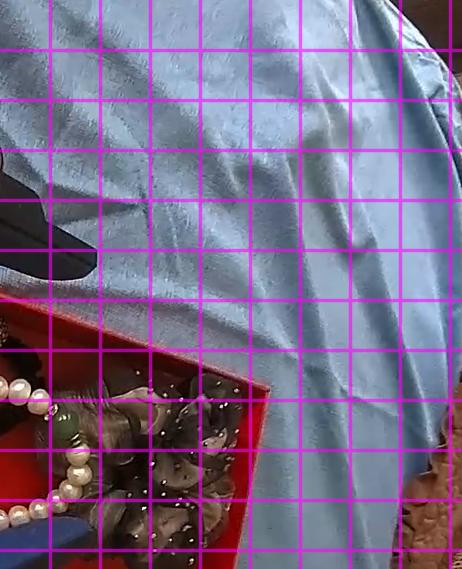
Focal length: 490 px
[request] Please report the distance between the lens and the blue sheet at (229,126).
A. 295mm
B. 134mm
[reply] A
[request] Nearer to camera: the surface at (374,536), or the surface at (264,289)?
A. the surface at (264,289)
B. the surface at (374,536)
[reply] A
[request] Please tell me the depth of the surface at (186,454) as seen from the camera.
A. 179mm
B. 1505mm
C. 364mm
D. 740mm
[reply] A
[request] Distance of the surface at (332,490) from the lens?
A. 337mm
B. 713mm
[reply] A
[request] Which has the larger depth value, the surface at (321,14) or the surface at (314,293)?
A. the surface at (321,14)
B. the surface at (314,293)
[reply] A
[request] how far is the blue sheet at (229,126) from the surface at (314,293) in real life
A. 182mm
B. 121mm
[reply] B
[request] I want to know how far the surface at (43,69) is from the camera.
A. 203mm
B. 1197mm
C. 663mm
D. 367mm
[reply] A
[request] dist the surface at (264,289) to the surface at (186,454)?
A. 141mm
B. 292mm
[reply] A
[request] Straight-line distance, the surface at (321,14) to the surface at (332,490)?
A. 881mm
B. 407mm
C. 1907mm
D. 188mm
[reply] B
